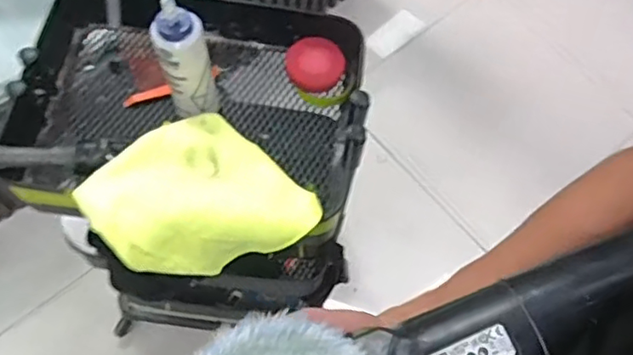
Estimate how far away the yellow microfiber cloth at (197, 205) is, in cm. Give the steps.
Edge pixels: (121, 262), (265, 152)
Real size ≈ 21.2 cm
Size in pixels = √((265 − 121)² + (262 − 152)²) = 181 px
Focal length ≈ 610 px
Distance from the camera = focal length × real size / size in pixels = 610 × 21.2 / 181 = 71.4 cm
